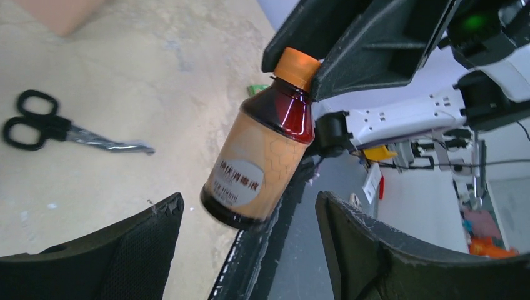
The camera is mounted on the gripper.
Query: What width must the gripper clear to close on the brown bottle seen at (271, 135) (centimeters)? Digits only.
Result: 3.9
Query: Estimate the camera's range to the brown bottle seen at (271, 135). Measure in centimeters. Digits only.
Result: 13.0
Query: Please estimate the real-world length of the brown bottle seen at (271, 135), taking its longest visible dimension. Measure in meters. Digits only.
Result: 0.096
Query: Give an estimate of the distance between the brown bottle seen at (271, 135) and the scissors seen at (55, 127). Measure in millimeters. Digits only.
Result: 264
